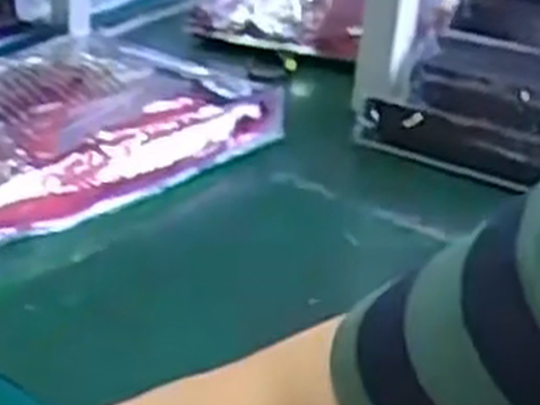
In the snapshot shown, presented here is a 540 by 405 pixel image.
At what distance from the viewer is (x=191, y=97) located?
970 millimetres

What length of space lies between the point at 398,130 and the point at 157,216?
241 mm

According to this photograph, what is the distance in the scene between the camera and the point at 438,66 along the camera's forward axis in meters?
0.99

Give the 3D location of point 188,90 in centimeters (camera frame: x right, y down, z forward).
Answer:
(-8.1, -10.9, 98.8)

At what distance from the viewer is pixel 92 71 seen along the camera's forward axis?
3.250 ft

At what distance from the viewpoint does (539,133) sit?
0.94 meters

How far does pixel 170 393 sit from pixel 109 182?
0.52 m

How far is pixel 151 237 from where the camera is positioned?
87.5 cm

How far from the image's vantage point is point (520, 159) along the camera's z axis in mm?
942

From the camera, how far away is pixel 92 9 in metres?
1.38

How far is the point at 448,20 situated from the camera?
1166 mm

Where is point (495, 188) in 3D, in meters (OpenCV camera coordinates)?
(0.188, -0.010, 0.938)

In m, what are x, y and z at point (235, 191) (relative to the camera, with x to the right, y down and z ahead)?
(-0.034, -0.010, 0.962)

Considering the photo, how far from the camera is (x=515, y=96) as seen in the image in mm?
956
